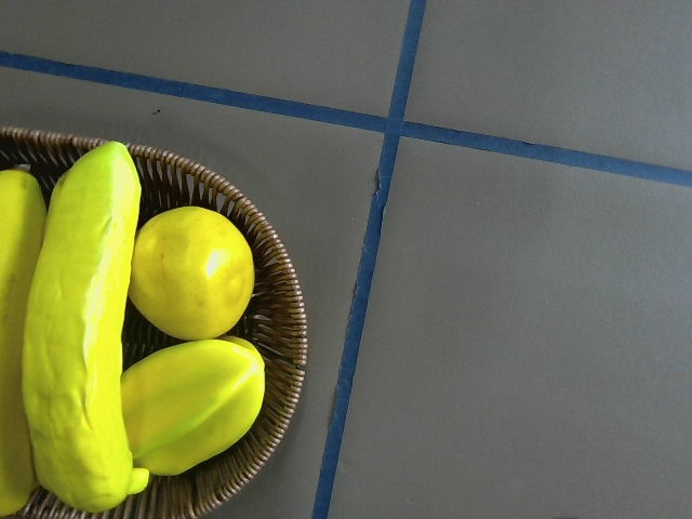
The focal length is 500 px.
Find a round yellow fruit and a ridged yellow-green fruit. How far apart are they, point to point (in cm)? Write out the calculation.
Round yellow fruit: pixel (193, 273), depth: about 25.4 cm
Ridged yellow-green fruit: pixel (193, 403), depth: about 26.1 cm
Gap across the image: about 6.9 cm
Depth gap = 26.1 - 25.4 = 0.7 cm
Straight-line distance = sqrt(gap across the image^2 + depth gap^2) = sqrt(6.9^2 + 0.7^2) = 6.9 cm
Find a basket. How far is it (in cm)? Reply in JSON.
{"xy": [283, 323], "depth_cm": 30.2}
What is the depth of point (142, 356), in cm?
31.1
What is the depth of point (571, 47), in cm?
32.6
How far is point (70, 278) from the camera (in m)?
0.225
